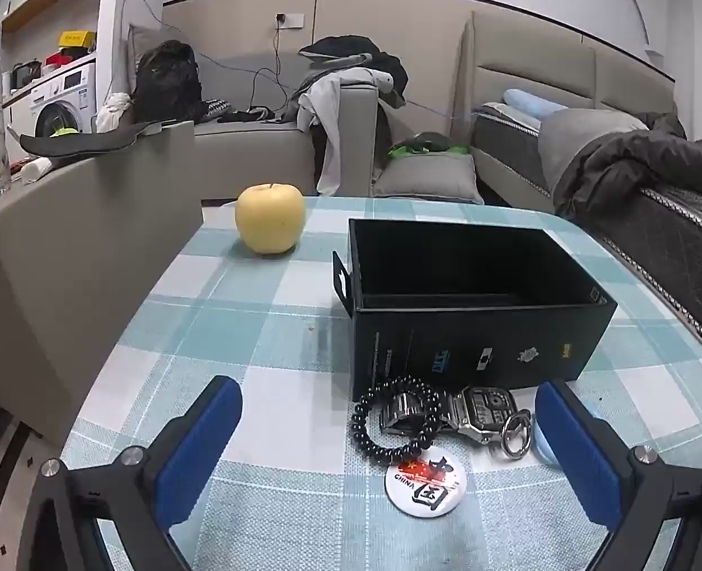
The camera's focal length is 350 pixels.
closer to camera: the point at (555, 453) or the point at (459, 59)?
the point at (555, 453)
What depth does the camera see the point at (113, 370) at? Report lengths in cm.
21.3 centimeters
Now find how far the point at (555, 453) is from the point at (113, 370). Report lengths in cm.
27.8 centimeters
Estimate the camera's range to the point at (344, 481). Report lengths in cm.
16.2 centimeters
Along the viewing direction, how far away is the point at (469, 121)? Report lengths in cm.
164.8 centimeters
